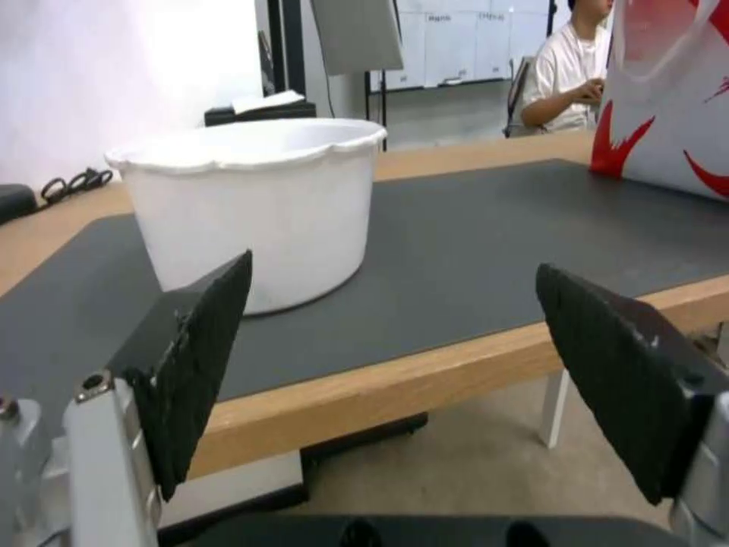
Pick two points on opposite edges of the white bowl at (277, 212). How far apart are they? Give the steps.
True span ≈ 18.7 cm
Edge pixels: (142, 233), (370, 199)
Span in the image = √((370 - 142)² + (233 - 199)²) = 231 px
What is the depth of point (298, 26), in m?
0.896
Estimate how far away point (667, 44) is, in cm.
43.4
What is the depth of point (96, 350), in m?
0.273
